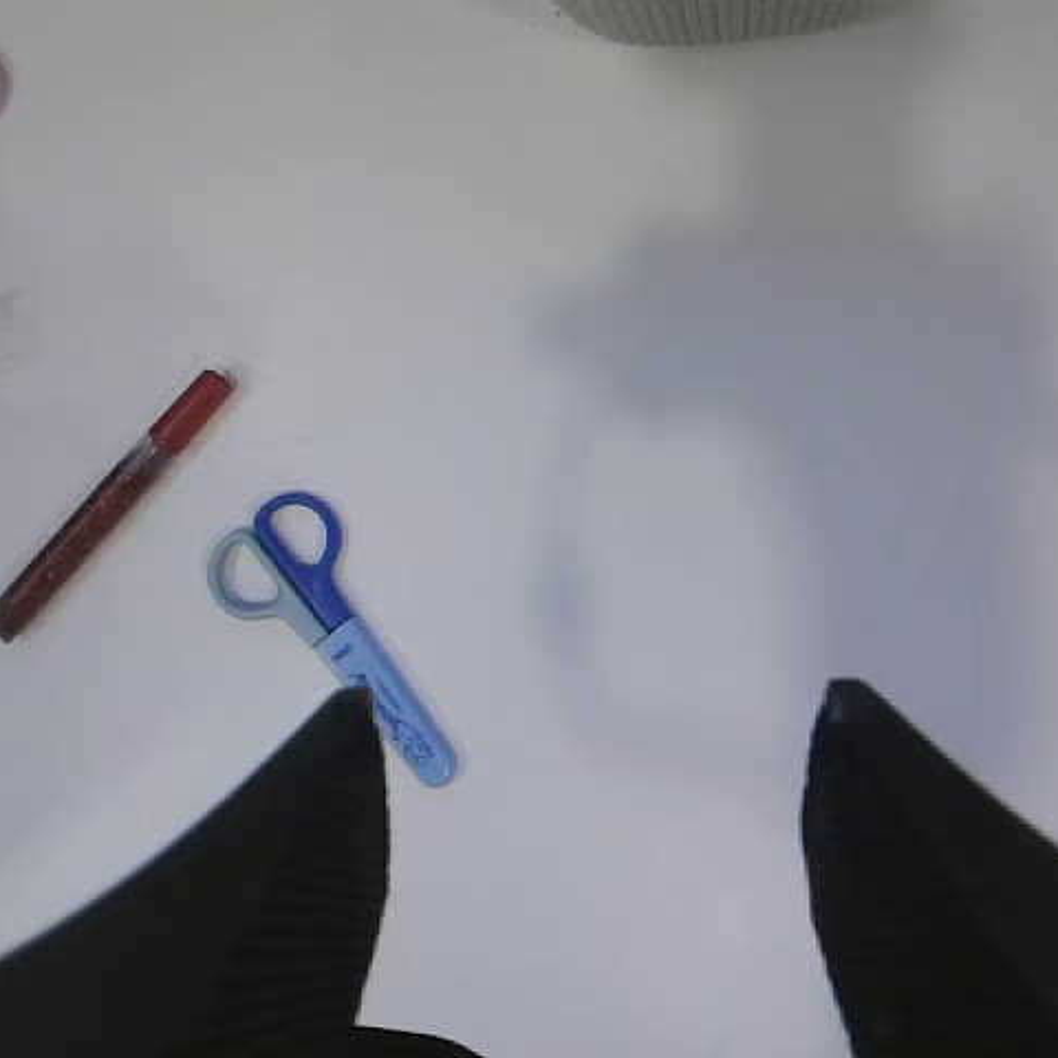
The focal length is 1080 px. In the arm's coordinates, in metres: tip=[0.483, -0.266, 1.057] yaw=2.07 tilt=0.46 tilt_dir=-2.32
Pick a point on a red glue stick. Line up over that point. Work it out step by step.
Red glue stick: pixel (106, 503)
Spot straight below the gripper: (694, 566)
Error right in the picture: about -0.221 m
Error up in the picture: about 0.024 m
Picture right, in the arm's axes = (cos(yaw), sin(yaw)) = (cos(2.07), sin(2.07)) = (-0.479, 0.878)
Picture up, in the arm's axes = (-sin(yaw), cos(yaw)) = (-0.878, -0.479)
Move = error right * picture right + error up * picture up = -0.221 * (-0.479, 0.878) + 0.024 * (-0.878, -0.479) = (0.085, -0.206) m
Target = tip + move = (0.483, -0.266) + (0.085, -0.206) = (0.568, -0.472) m
Distance to move = sqrt(0.085^2 + (-0.206)^2) = 0.223 m
Lined up before the move (within 0.02 m)? 0.223 >= 0.02, so no
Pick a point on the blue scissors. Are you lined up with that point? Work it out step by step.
Blue scissors: pixel (320, 629)
Spot straight below the gripper: (694, 566)
Error right in the picture: about -0.137 m
Error up in the picture: about -0.023 m
Picture right, in the arm's axes = (cos(yaw), sin(yaw)) = (cos(2.07), sin(2.07)) = (-0.479, 0.878)
Picture up, in the arm's axes = (-sin(yaw), cos(yaw)) = (-0.878, -0.479)
Move = error right * picture right + error up * picture up = -0.137 * (-0.479, 0.878) + (-0.023) * (-0.878, -0.479) = (0.086, -0.109) m
Target = tip + move = (0.483, -0.266) + (0.086, -0.109) = (0.569, -0.375) m
Distance to move = sqrt(0.086^2 + (-0.109)^2) = 0.139 m
Lined up (within 0.02 m)? 0.139 >= 0.02, so no
